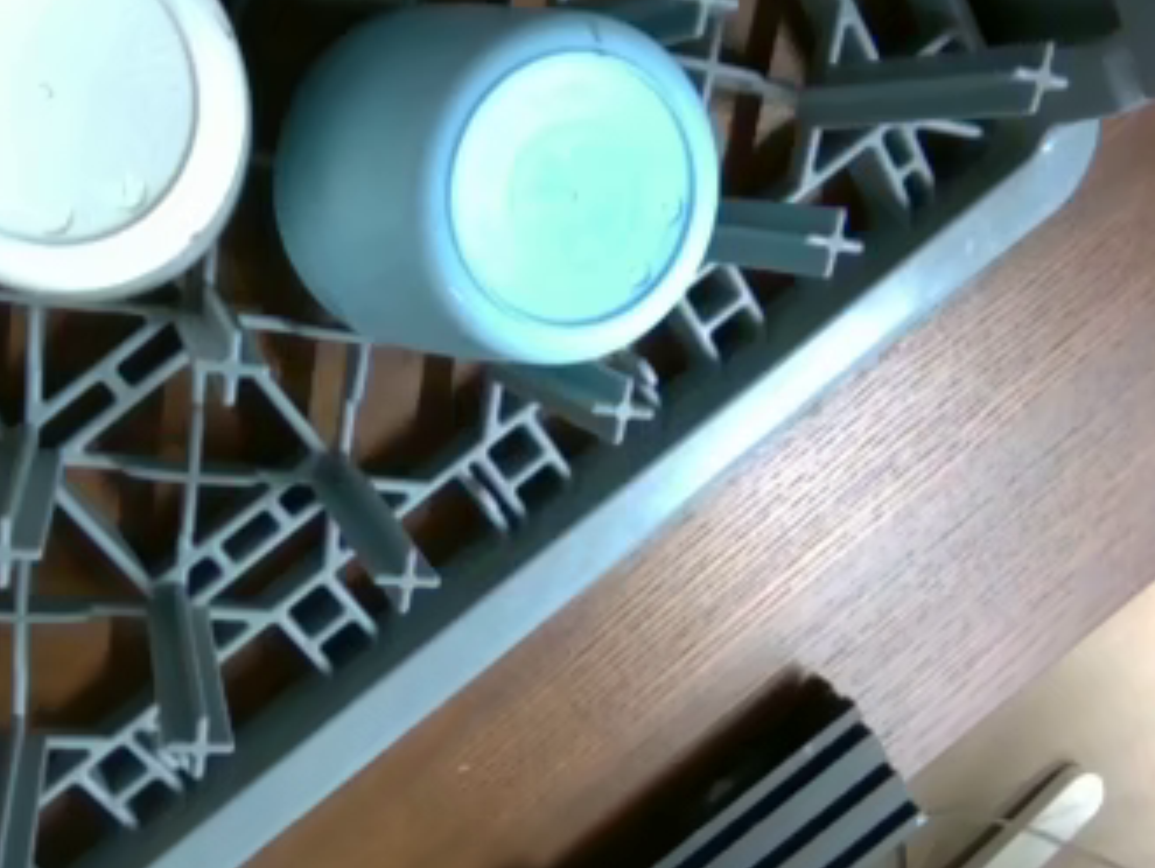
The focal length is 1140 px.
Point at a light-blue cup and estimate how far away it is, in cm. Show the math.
Position in the image: (495, 173)
Edge pixels: (482, 359), (509, 7)
Span in pixels = sqrt((509 - 482)^2 + (359 - 7)^2) = 353 px
Actual span: about 5.7 cm
Distance from the camera = focal length * actual span / span in pixels = 1140 * 5.7 / 353 = 18.4 cm
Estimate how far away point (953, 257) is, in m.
0.306
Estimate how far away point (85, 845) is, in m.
0.312
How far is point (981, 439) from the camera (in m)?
0.367
